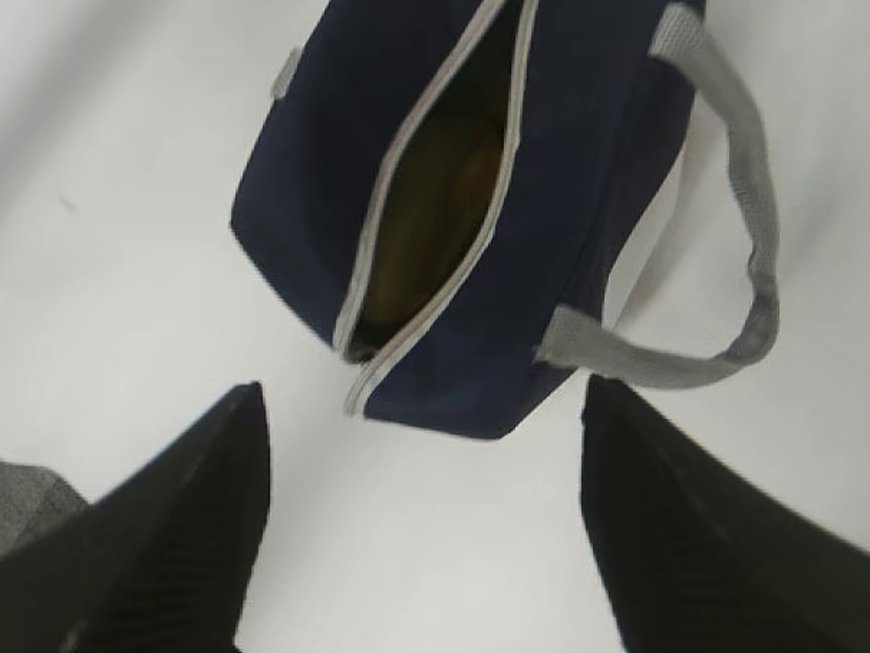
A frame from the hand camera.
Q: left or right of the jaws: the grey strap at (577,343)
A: right
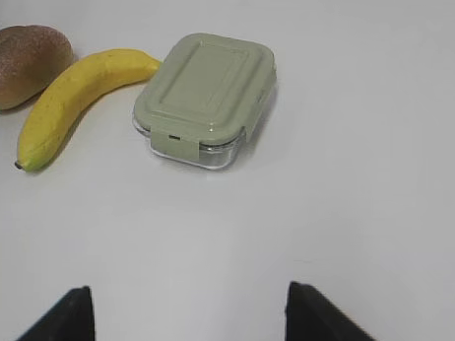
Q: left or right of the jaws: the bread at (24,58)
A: left
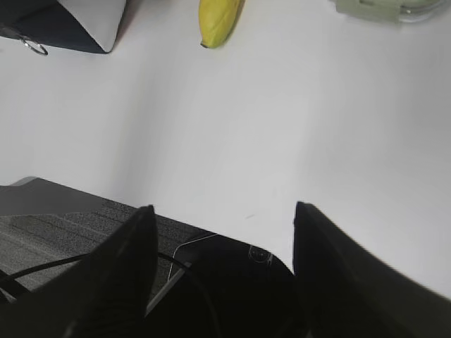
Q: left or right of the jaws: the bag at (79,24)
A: left
